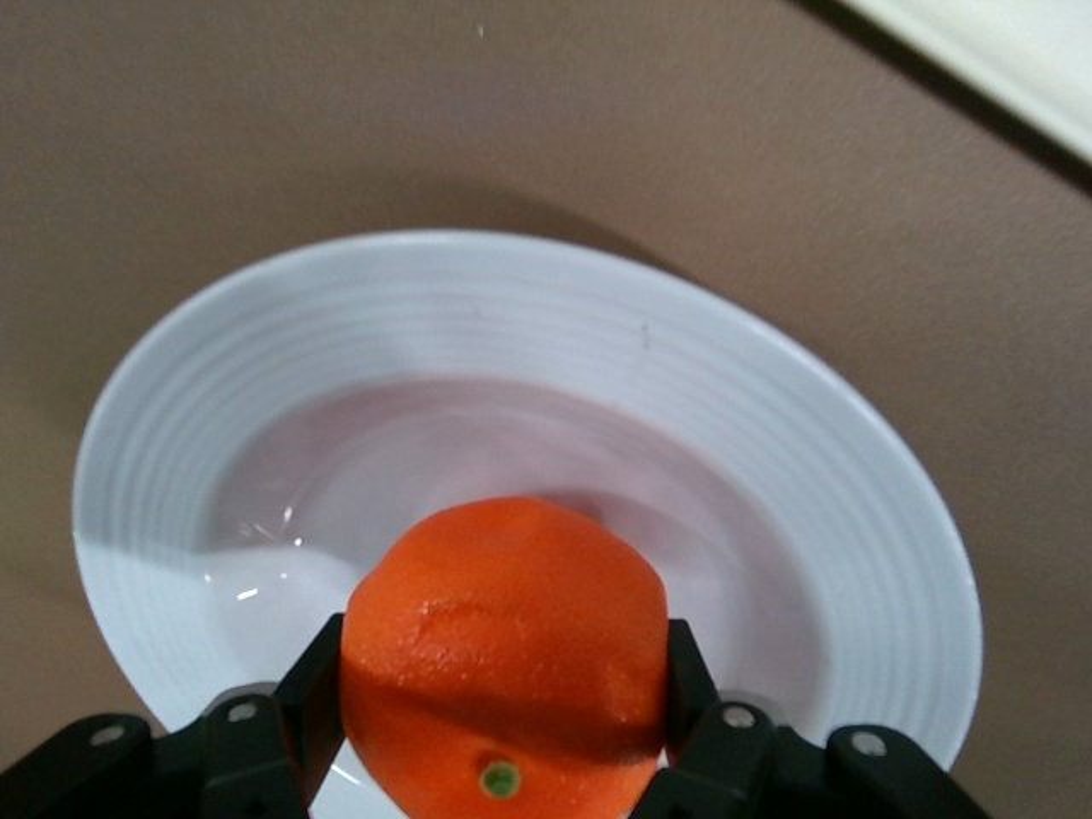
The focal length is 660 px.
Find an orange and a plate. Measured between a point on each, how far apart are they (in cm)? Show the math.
Orange: at (505, 630), depth ≈ 12.0 cm
Plate: at (359, 384), depth ≈ 14.6 cm
Difference across the image ≈ 5.7 cm
Depth difference = 14.6 − 12.0 = 2.6 cm
Total distance = √(difference across the image² + depth difference²) = √(5.7² + 2.6²) = 6.3 cm
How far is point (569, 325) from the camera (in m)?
0.13
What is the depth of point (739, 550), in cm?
15.6
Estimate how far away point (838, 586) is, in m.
0.15
